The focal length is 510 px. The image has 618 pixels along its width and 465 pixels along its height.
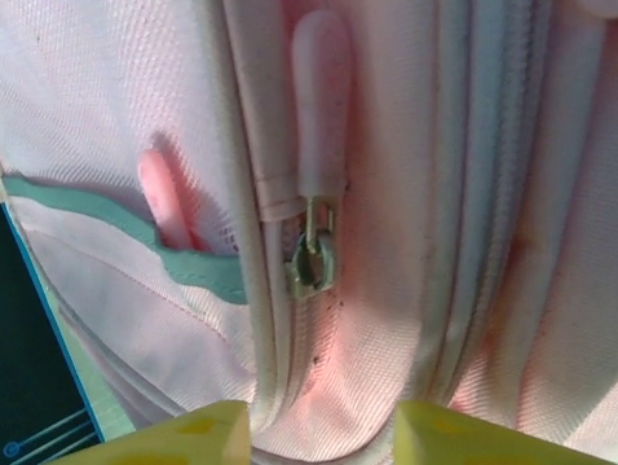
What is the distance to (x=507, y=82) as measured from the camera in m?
0.078

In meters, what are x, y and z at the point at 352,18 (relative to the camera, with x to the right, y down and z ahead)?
(0.007, -0.036, 0.086)

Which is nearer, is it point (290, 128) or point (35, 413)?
point (290, 128)

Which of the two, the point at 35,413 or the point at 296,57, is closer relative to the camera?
the point at 296,57

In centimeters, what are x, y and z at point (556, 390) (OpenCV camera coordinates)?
(4.7, 3.0, 9.5)

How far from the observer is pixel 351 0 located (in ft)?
0.276

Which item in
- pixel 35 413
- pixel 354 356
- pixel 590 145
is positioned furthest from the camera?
pixel 35 413

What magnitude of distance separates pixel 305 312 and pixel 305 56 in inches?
1.97

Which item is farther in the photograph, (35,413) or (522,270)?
(35,413)

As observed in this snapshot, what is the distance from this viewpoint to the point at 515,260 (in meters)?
0.093

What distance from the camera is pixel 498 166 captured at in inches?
3.27

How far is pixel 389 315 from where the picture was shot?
101 mm

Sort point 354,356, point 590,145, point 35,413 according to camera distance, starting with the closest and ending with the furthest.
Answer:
point 590,145 < point 354,356 < point 35,413

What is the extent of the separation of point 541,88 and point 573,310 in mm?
39

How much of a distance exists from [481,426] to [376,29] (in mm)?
65

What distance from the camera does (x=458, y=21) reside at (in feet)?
0.247

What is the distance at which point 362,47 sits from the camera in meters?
0.086

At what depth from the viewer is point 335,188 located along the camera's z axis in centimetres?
9.5

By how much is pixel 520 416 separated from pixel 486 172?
0.170ft

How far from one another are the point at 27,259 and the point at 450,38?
717 millimetres

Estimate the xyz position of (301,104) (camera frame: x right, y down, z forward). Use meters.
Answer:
(-0.001, -0.022, 0.089)

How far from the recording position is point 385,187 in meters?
0.094
